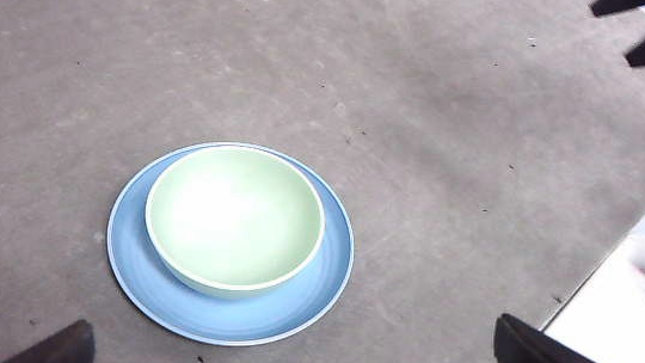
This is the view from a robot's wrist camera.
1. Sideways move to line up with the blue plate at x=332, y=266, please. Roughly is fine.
Best guess: 3 centimetres right.
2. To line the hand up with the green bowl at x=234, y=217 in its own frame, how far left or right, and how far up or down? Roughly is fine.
Go 6 centimetres left and 11 centimetres down.
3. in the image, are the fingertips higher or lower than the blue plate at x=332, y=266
In the image, the fingertips appear lower than the blue plate at x=332, y=266.
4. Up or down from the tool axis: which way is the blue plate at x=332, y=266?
Move the gripper down.
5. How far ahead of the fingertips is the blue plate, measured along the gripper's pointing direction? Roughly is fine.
31 centimetres.
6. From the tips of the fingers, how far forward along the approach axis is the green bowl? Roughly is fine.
Around 34 centimetres to go.
